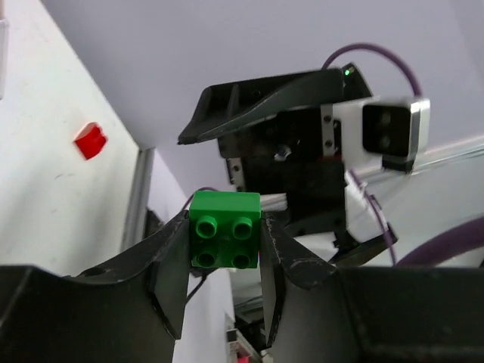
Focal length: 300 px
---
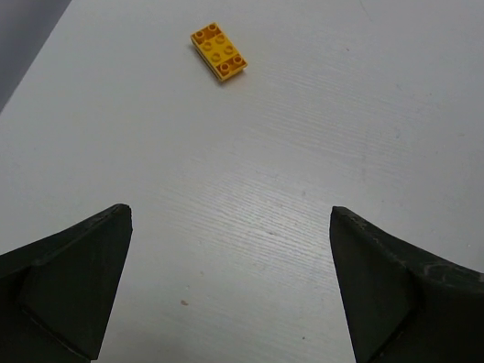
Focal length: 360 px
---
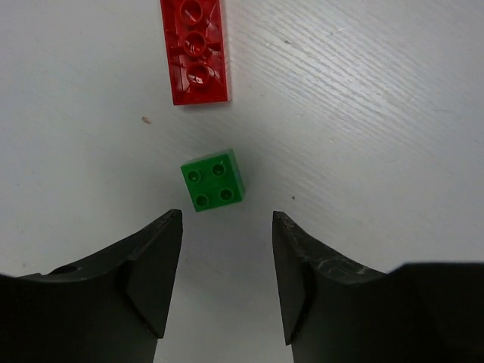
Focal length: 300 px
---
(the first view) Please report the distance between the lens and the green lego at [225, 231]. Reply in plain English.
From where the picture was taken, the green lego at [225, 231] is about 0.132 m away.
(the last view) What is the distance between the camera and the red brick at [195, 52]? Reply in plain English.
The camera is separated from the red brick at [195, 52] by 0.168 m.
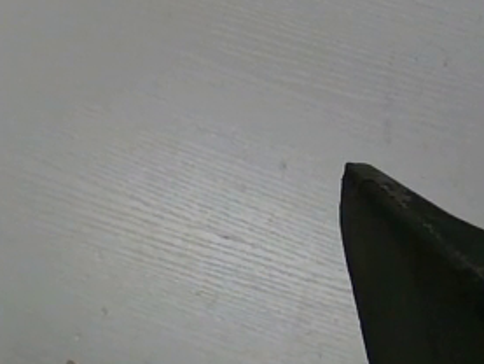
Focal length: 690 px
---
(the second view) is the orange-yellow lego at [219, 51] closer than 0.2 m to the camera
no
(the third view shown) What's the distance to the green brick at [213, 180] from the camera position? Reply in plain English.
In camera coordinates, the green brick at [213, 180] has a depth of 0.179 m.
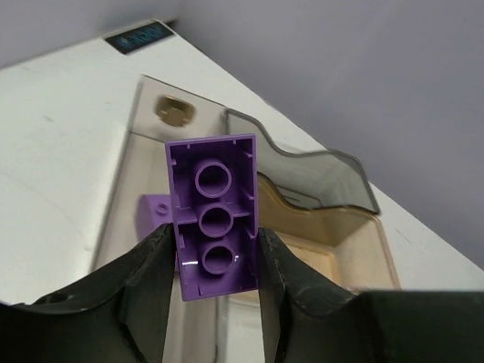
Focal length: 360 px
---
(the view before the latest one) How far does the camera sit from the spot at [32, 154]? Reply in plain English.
The spot at [32, 154] has a depth from the camera of 0.371 m.
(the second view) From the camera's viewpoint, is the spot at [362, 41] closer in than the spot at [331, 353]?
no
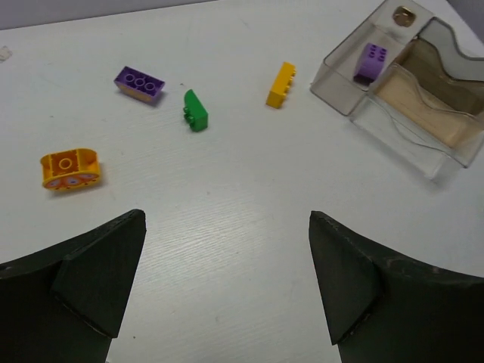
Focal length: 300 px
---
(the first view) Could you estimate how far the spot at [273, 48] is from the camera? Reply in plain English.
Measured from the camera, the spot at [273, 48] is 0.569 m away.
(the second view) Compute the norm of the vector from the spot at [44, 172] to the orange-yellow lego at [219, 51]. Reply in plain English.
In the real scene, the spot at [44, 172] and the orange-yellow lego at [219, 51] are separated by 0.215 m, point to point.
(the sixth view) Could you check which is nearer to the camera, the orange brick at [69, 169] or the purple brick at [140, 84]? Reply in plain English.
Of the orange brick at [69, 169] and the purple brick at [140, 84], nearest the camera position is the orange brick.
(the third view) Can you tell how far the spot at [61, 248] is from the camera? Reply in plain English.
The spot at [61, 248] lies at roughly 0.235 m from the camera.
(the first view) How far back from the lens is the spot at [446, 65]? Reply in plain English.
The spot at [446, 65] is at a depth of 0.630 m.
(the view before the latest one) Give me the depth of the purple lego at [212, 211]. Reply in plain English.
The range from the camera to the purple lego at [212, 211] is 0.136 m.
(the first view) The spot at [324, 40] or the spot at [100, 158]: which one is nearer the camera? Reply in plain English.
The nearer to the camera, of the spot at [324, 40] and the spot at [100, 158], is the spot at [100, 158].
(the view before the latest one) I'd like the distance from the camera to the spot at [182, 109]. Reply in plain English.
Along the camera's viewing axis, the spot at [182, 109] is 0.328 m out.
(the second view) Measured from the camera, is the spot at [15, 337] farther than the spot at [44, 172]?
no
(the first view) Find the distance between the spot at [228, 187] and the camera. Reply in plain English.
Relative to the camera, the spot at [228, 187] sits at a depth of 0.829 m.
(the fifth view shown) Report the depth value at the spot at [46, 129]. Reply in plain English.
The spot at [46, 129] is at a depth of 0.306 m.
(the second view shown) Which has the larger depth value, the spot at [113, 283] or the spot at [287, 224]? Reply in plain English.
Ranking the spot at [113, 283] and the spot at [287, 224] by depth, the farther comes out as the spot at [287, 224].
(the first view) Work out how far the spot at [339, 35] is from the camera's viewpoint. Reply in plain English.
In camera coordinates, the spot at [339, 35] has a depth of 0.566 m.
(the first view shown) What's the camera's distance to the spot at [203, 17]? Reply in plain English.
The spot at [203, 17] has a depth from the camera of 0.523 m.
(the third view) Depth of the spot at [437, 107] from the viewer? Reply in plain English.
From the lens, the spot at [437, 107] is about 0.175 m away.
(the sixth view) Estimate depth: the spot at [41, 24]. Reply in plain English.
The estimated depth of the spot at [41, 24] from the camera is 0.462 m.
